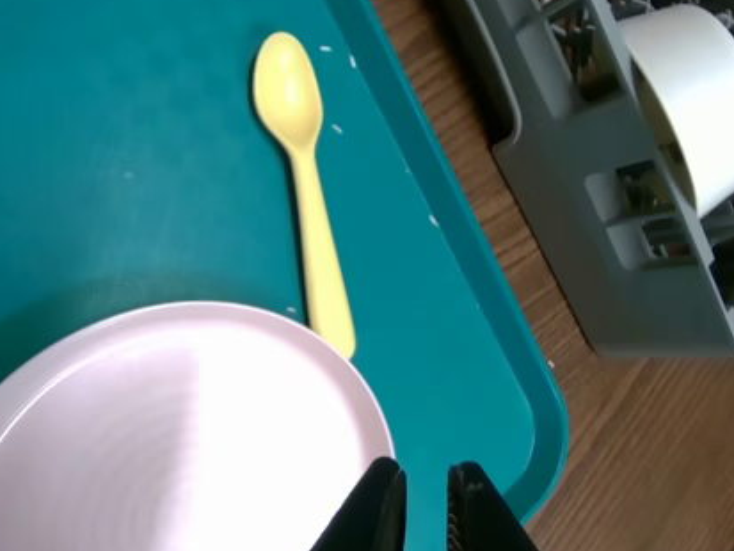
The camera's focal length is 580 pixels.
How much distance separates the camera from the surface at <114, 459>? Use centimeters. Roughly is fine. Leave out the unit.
25
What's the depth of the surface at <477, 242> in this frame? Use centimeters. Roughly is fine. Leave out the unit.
32
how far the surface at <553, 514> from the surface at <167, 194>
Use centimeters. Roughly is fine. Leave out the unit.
29
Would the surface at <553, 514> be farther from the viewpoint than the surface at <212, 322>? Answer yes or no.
yes
